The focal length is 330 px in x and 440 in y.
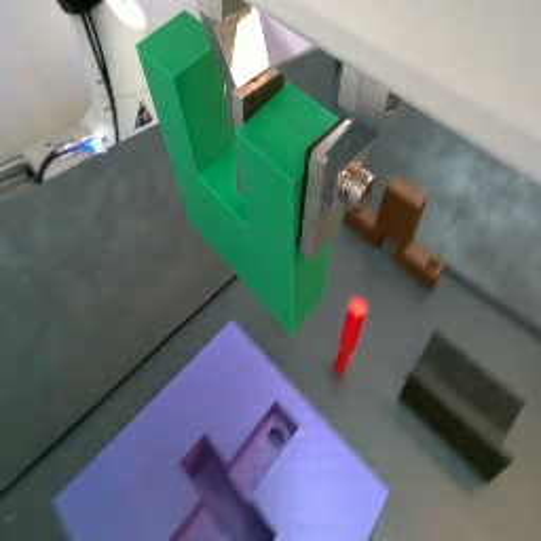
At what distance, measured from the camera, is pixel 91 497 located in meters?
0.31

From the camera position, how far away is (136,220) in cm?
44.4

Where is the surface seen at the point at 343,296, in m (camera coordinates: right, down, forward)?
(0.128, 0.029, 0.534)

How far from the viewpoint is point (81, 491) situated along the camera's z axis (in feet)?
1.03

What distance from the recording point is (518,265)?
20.76 inches

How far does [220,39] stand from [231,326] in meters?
0.33

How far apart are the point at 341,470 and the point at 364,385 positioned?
13.3cm

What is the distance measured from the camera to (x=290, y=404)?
37.3 cm

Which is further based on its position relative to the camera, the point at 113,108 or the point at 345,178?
the point at 113,108

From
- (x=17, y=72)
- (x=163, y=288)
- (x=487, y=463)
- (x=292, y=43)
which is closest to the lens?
(x=487, y=463)

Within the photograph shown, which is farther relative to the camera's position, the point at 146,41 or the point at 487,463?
the point at 487,463

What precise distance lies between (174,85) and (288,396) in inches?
11.56

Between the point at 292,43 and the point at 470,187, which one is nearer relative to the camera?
the point at 470,187

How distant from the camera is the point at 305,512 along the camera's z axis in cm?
31.5

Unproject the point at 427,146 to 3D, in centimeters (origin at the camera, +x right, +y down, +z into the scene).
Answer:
(30.2, -17.5, 60.7)

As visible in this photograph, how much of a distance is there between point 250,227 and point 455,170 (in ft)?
1.83

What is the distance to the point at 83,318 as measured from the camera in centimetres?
40.6

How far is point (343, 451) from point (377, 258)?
0.31 m

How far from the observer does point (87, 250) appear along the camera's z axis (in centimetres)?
40.8

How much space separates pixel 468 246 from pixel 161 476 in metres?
0.54

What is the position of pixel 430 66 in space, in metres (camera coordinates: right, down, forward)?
(0.032, -0.030, 0.064)

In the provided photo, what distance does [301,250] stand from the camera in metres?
0.14

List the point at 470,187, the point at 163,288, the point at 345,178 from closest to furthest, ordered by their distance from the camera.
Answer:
the point at 345,178 → the point at 163,288 → the point at 470,187
